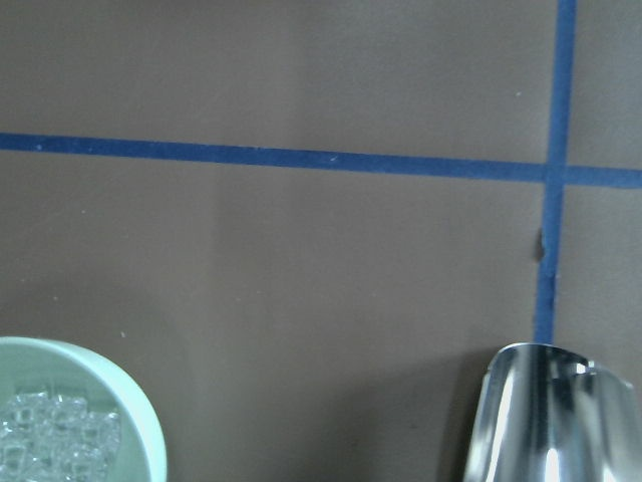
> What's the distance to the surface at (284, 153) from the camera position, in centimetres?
25.7
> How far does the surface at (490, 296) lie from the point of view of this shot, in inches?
9.7
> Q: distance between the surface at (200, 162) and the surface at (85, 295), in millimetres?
99
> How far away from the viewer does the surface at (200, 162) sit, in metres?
0.261
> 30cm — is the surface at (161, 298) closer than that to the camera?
yes
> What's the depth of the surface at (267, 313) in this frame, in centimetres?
25.4
